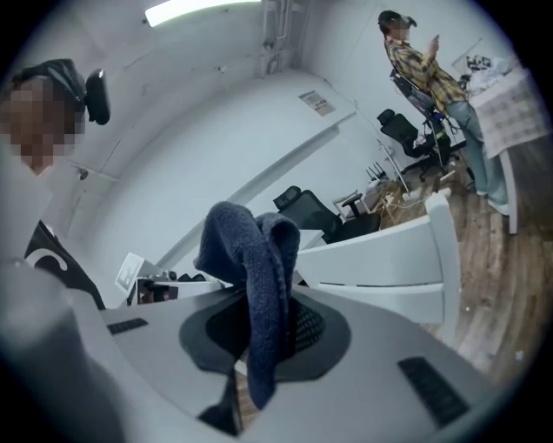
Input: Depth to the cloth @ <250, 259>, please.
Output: 0.06 metres
